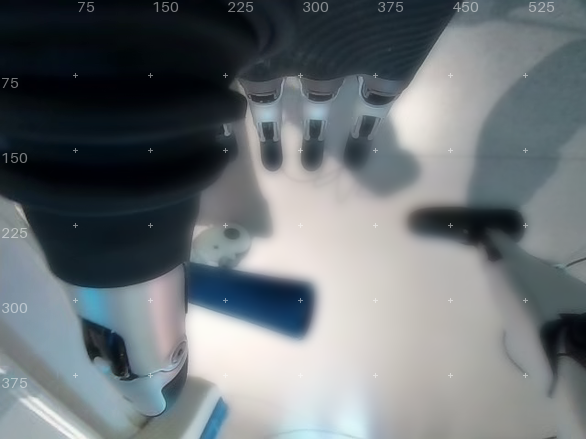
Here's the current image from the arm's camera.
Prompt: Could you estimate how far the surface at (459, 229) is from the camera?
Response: 548 mm.

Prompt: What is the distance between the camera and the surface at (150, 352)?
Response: 92 mm.

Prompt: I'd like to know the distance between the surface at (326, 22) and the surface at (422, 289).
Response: 726 mm.

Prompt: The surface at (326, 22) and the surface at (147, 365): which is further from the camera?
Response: The surface at (147, 365).

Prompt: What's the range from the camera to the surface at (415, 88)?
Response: 481 mm.

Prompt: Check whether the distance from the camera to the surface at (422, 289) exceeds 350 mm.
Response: Yes.

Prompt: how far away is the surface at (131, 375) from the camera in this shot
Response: 107 mm.

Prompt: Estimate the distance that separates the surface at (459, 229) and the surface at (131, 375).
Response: 594 mm.

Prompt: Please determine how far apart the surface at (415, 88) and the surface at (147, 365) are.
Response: 550 mm.

